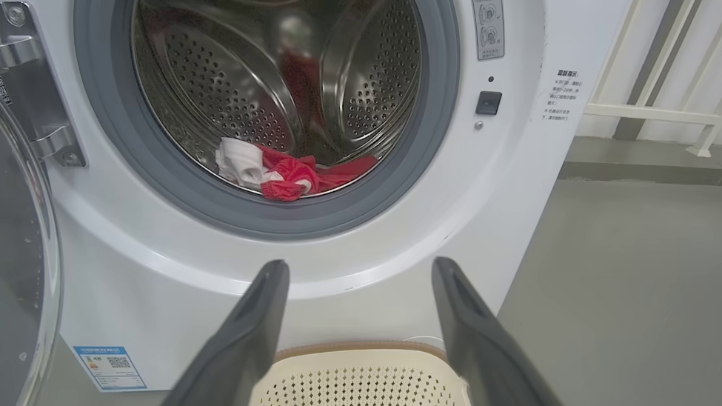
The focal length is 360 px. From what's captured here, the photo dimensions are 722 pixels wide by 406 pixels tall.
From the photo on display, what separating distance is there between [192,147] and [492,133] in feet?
1.107

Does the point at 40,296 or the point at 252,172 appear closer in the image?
the point at 40,296

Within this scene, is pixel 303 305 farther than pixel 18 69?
Yes

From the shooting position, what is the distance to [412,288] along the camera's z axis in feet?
1.501

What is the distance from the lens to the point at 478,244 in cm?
42.5

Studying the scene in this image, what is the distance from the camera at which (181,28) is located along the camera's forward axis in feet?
1.910

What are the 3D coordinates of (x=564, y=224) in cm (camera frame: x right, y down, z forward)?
(58.4, 6.4, 102.3)

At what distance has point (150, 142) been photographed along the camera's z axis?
34.9cm

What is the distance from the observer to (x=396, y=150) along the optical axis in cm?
38.8

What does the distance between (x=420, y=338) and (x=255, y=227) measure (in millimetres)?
290

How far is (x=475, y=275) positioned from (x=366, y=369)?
0.209 meters

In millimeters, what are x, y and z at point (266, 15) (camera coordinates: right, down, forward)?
(-149, -295, 565)

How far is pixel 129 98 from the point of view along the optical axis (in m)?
0.325

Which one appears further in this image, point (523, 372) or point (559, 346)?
point (559, 346)

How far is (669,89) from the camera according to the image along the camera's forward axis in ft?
4.369

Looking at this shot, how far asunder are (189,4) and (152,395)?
0.612 metres

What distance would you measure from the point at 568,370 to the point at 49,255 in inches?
29.19

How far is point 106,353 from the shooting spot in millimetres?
467

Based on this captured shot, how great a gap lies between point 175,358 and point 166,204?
0.820ft

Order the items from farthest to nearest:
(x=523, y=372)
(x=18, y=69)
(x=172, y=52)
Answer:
1. (x=172, y=52)
2. (x=18, y=69)
3. (x=523, y=372)

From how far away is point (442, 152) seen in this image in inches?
14.75

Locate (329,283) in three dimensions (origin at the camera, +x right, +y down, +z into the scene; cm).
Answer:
(-3.9, 10.2, 45.0)

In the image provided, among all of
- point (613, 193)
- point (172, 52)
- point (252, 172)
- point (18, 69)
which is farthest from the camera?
point (613, 193)
